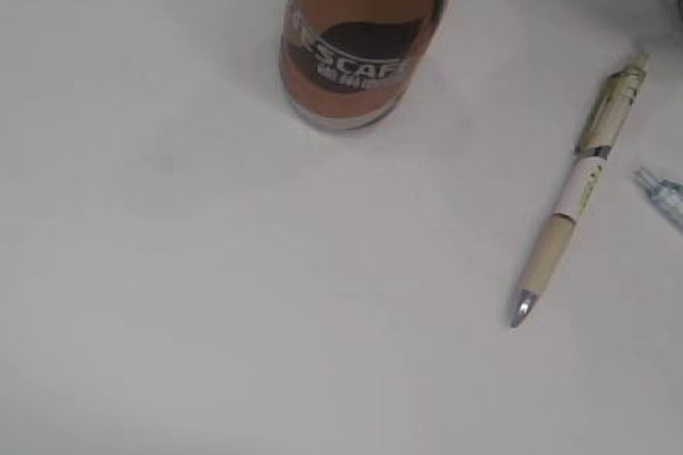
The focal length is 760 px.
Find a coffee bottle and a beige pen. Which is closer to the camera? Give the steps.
Coffee bottle: at (358, 34), depth: about 26.3 cm
Beige pen: at (620, 92), depth: about 35.4 cm
Depths: 26.3 < 35.4
Closer to the camera: coffee bottle
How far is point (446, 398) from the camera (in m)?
0.331
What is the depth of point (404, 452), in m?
0.324
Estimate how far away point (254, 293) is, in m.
0.326
